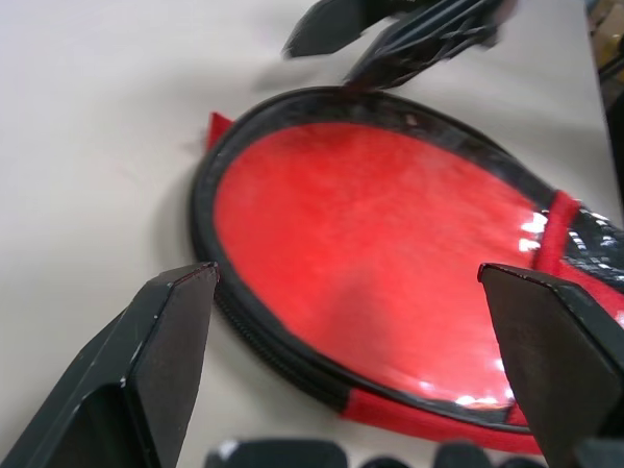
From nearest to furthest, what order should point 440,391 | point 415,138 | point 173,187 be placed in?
point 440,391 < point 173,187 < point 415,138

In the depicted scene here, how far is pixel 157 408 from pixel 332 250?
4.54 inches

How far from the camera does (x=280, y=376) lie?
134mm

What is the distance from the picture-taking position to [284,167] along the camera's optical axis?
196 millimetres

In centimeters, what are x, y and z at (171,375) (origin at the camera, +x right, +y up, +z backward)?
(-2.4, -2.4, -7.0)

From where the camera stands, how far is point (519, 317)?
0.09 metres

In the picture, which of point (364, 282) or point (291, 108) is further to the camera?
point (291, 108)

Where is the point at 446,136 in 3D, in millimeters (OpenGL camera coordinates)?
(79, 57, -240)

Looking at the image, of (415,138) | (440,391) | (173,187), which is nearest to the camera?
(440,391)

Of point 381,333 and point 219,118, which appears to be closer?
point 381,333

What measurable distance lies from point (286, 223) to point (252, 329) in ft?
0.18

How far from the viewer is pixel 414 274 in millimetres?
176

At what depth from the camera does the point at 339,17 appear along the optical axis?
0.21 meters

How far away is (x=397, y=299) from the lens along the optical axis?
0.16m

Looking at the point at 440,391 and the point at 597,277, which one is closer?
the point at 440,391

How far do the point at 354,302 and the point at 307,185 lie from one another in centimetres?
6.5

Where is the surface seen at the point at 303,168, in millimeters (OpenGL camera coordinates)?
(-4, 32, -200)

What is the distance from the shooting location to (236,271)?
0.15 metres

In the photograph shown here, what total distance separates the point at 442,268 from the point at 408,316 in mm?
37

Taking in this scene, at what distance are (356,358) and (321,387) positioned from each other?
0.053ft

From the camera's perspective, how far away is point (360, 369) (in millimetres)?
135

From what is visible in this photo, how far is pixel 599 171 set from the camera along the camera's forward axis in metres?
0.28

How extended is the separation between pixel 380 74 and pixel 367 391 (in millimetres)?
147
